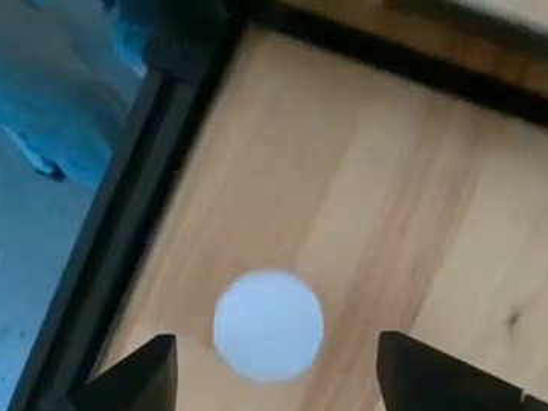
> will need to grip the white-topped medicine bottle at pixel 270,323, how wide is it
Tell me briefly.
Approximately 2.6 centimeters.
> please estimate depth for the white-topped medicine bottle at pixel 270,323
Tell me briefly.
It's about 11.6 centimeters away.
